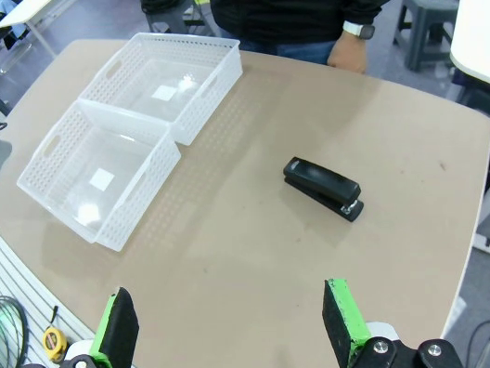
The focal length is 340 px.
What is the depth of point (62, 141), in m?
0.593
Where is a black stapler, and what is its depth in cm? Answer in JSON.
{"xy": [327, 186], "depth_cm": 42.4}
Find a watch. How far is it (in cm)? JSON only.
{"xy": [364, 32], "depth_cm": 56.5}
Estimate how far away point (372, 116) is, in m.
0.516
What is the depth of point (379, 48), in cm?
181.6
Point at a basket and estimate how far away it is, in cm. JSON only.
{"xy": [170, 78], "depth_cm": 65.4}
